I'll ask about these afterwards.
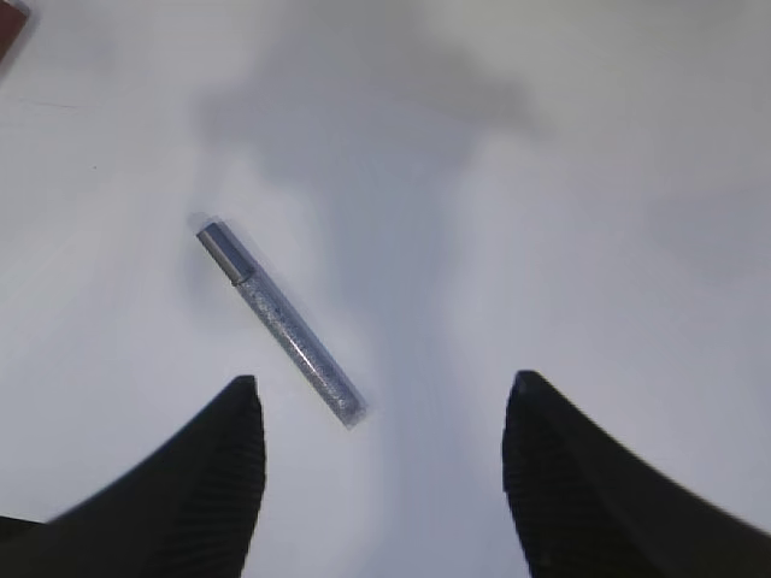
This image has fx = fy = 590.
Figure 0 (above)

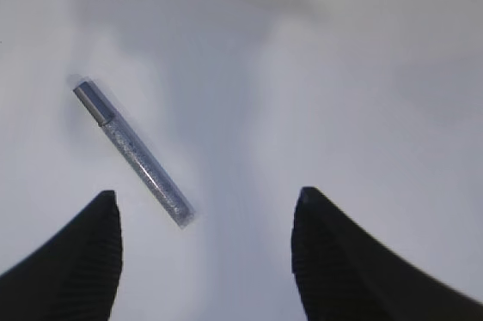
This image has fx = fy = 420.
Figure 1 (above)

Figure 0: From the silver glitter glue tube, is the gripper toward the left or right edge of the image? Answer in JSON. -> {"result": "right"}
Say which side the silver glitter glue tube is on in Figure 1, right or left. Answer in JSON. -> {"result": "left"}
